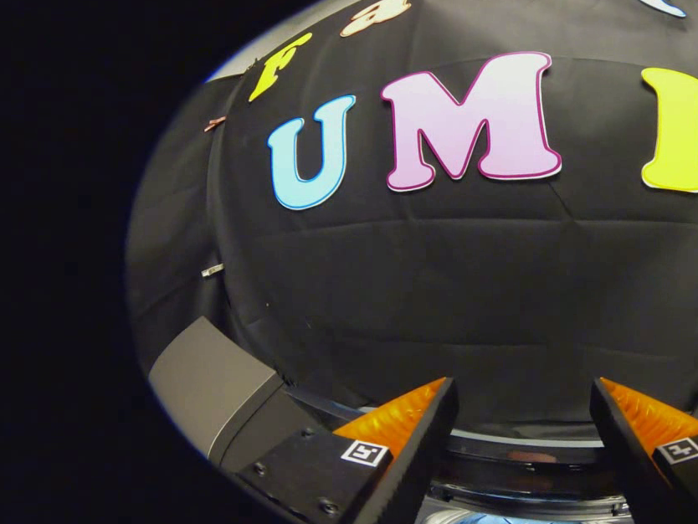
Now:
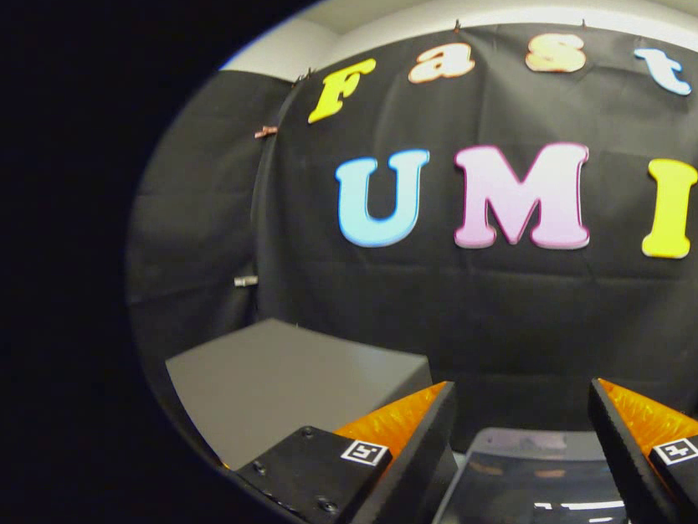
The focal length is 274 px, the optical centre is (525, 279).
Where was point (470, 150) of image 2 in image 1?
[398, 81]
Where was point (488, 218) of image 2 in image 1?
[423, 152]
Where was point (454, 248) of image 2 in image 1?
[390, 196]
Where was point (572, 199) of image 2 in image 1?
[533, 115]
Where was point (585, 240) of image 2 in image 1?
[556, 167]
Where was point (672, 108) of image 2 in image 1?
[665, 24]
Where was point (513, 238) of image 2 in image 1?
[456, 172]
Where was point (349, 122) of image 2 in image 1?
[281, 90]
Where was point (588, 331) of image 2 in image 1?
[571, 294]
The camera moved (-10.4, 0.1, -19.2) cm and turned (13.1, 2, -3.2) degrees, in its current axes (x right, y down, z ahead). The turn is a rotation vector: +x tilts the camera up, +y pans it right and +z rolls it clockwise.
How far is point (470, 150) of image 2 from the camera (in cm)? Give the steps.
Match in image 1: (398, 81)
Lens distortion: too large to triangulate
Estimated depth ≈ 66.1 cm
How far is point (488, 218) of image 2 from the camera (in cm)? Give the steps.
Match in image 1: (423, 152)
Lens distortion: too large to triangulate
Estimated depth ≈ 69.5 cm
